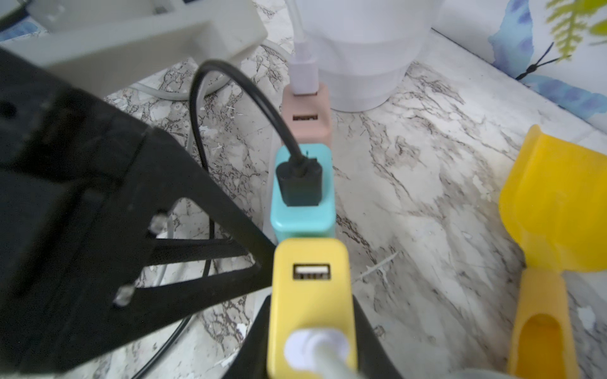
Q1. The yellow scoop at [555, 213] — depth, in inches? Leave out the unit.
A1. 5.6

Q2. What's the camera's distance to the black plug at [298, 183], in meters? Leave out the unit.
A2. 0.073

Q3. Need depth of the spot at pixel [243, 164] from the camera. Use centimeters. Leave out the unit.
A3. 18.5

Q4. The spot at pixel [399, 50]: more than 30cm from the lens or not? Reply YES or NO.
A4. NO

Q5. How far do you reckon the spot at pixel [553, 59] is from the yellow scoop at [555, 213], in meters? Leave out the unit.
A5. 0.188

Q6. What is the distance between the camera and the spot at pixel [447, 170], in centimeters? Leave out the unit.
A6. 17.1

